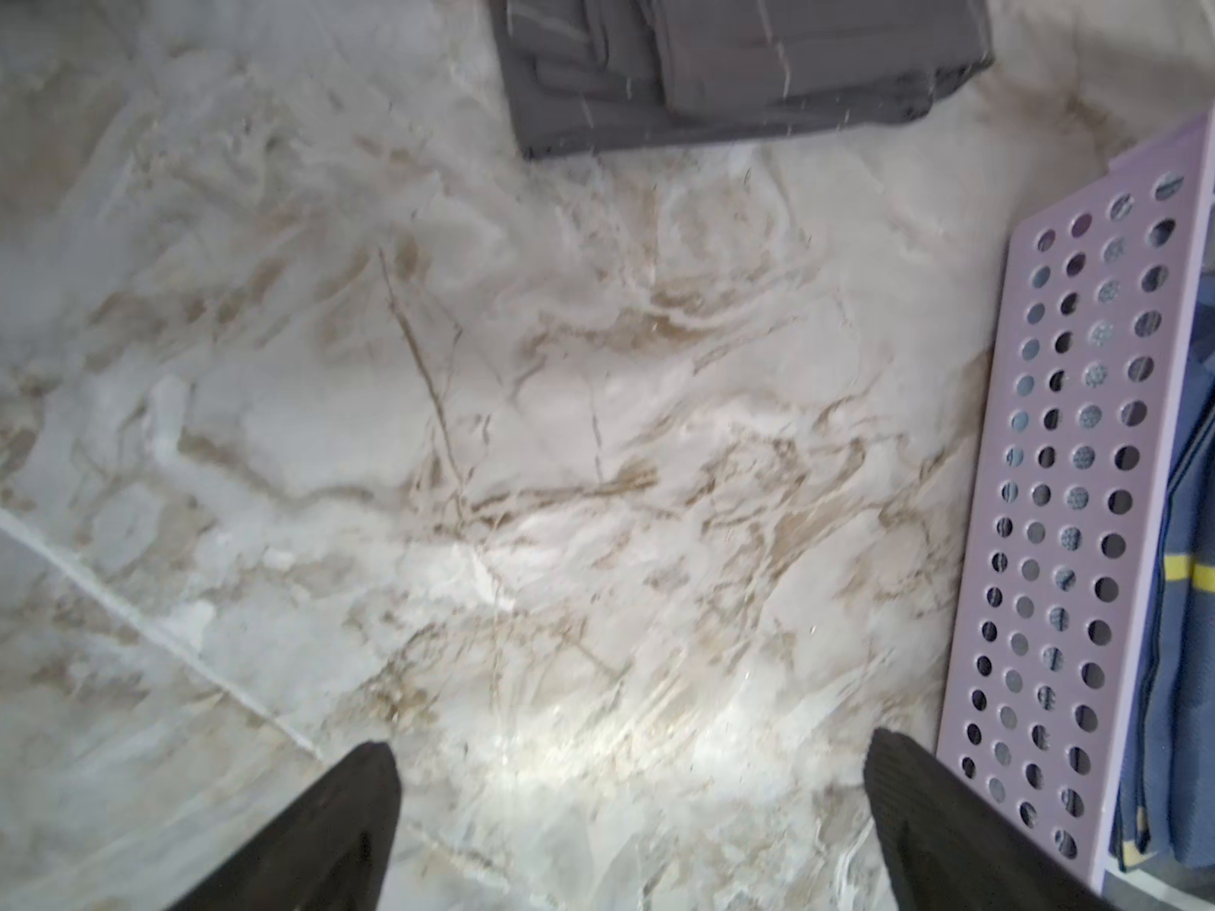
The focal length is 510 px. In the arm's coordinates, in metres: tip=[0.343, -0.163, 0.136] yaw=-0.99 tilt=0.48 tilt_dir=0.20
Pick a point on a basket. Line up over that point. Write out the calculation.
Basket: at (1099, 286)
Going straight down, the gripper lands at: (579, 587)
Error right in the picture: about 0.197 m
Error up in the picture: about 0.112 m
Picture right, in the arm's axes = (cos(yaw), sin(yaw)) = (cos(-0.99), sin(-0.99)) = (0.549, -0.836)
Picture up, in the arm's axes = (-sin(yaw), cos(yaw)) = (0.836, 0.549)
Move = error right * picture right + error up * picture up = 0.197 * (0.549, -0.836) + 0.112 * (0.836, 0.549) = (0.202, -0.103) m
Goal = tip + move = (0.343, -0.163) + (0.202, -0.103) = (0.545, -0.266) m
Distance to move = sqrt(0.202^2 + (-0.103)^2) = 0.227 m
Lined up before the move (within 0.02 m)? 0.227 >= 0.02, so no
